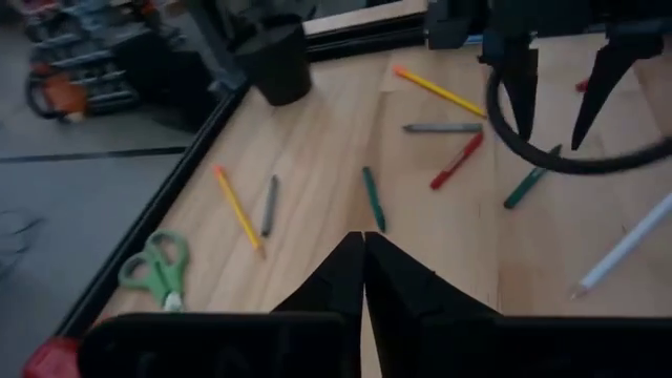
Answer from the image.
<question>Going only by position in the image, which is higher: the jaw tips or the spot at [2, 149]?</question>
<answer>the spot at [2, 149]</answer>
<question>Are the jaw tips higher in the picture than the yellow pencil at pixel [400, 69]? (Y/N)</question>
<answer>N</answer>
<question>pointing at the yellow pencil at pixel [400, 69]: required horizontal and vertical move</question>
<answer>right: 7.8 centimetres; up: 5.4 centimetres</answer>
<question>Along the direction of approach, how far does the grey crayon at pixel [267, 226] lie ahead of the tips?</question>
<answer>around 23.2 centimetres</answer>
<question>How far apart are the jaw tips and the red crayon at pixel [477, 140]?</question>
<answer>around 28.8 centimetres</answer>
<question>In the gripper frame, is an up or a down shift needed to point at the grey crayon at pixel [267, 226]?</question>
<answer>down</answer>
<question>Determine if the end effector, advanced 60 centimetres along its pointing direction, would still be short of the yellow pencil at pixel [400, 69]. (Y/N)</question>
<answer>N</answer>
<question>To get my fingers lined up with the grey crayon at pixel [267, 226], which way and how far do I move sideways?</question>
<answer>left: 8.7 centimetres</answer>
